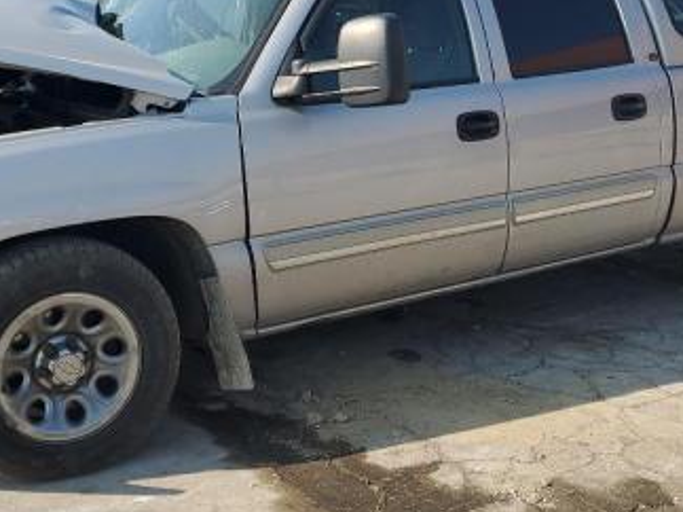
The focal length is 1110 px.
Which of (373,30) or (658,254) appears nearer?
(373,30)

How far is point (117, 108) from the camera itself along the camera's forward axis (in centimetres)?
417

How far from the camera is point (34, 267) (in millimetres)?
3594

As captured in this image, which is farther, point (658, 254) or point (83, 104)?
point (658, 254)

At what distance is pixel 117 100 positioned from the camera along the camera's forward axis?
4.25 meters

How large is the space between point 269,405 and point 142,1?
1862mm

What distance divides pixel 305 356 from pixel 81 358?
1484 mm

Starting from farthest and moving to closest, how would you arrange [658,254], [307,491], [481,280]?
[658,254] → [481,280] → [307,491]

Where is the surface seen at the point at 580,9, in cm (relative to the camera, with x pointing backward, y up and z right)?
(-497, 111, 108)

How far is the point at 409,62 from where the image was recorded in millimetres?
4365

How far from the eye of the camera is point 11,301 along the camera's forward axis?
3.57 m

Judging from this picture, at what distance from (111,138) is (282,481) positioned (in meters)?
1.32

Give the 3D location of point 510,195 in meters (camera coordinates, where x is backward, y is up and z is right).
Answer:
(-4.67, 0.26, 0.71)

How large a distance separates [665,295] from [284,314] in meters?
2.68

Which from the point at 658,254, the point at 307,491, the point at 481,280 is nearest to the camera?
the point at 307,491

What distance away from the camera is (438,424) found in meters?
4.33

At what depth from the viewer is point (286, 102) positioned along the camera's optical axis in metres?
4.03

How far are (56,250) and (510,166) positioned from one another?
6.41 feet

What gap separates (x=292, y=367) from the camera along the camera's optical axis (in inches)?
194

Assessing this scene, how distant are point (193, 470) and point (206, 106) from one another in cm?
129

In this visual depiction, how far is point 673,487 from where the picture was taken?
3833mm

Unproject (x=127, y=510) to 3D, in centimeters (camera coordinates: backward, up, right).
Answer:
(-365, -83, -70)
